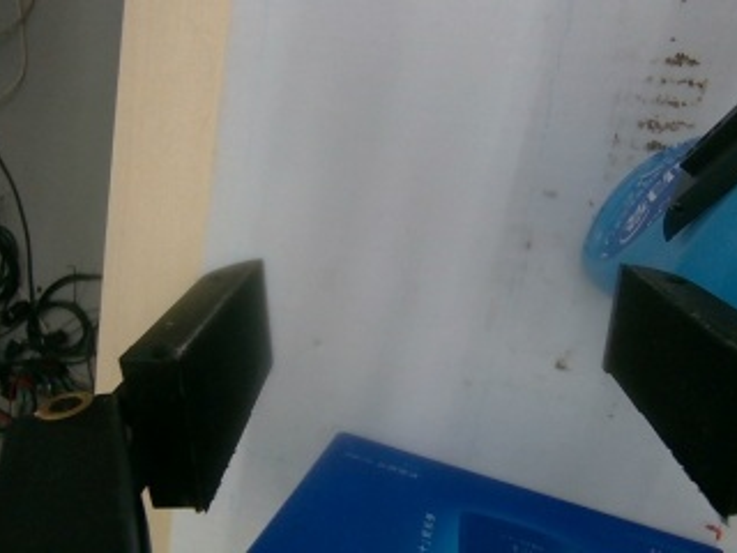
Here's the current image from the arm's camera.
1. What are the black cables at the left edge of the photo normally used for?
Carrying electrical power or signals
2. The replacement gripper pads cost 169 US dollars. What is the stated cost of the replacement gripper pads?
The replacement gripper pads cost 169 US dollars.
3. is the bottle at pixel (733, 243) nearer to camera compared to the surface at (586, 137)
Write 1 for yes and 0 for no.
1
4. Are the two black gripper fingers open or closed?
Open
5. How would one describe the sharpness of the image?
Somewhat soft and grainy
